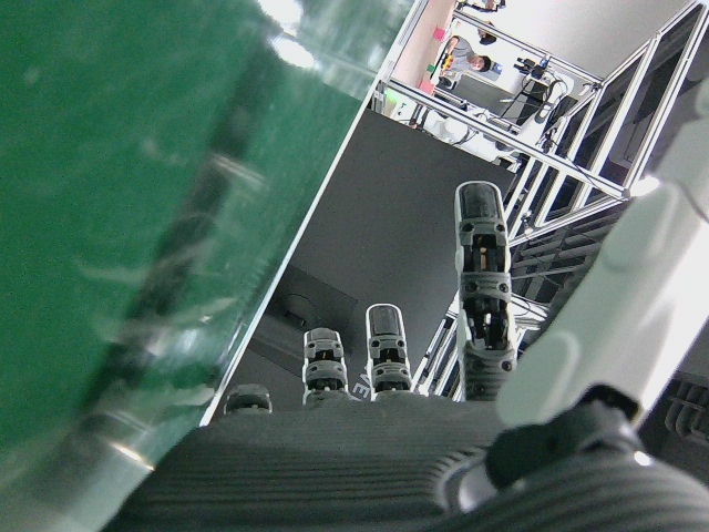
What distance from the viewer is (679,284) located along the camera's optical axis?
2.67 inches

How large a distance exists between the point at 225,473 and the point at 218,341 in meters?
0.124

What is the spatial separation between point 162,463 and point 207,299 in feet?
0.181

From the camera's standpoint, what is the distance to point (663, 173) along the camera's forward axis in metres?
0.073

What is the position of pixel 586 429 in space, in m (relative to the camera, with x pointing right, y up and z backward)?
(0.030, -0.020, -0.066)

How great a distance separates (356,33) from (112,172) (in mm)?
121

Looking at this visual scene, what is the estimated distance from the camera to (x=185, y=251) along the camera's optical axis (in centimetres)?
9.6

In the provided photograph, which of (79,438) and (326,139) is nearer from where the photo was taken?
(79,438)

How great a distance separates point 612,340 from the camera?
0.068 m

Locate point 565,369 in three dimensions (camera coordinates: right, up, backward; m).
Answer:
(0.029, -0.014, -0.071)

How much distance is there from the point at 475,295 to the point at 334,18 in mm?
102

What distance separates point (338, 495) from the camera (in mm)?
72

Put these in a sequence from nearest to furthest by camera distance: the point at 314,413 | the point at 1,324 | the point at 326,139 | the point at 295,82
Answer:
the point at 1,324 → the point at 314,413 → the point at 295,82 → the point at 326,139

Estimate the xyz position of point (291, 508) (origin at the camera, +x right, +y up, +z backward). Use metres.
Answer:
(-0.009, -0.033, -0.071)

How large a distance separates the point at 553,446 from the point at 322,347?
18.2 centimetres

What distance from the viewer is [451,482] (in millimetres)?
73

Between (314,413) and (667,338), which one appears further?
(314,413)

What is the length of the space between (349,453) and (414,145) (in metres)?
0.528

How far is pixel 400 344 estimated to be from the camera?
24.7cm

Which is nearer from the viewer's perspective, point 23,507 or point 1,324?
point 1,324

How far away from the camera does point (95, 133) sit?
52 mm

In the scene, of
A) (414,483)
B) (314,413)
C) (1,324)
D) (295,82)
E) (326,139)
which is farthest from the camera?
(326,139)

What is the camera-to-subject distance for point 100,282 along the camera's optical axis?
0.224 ft
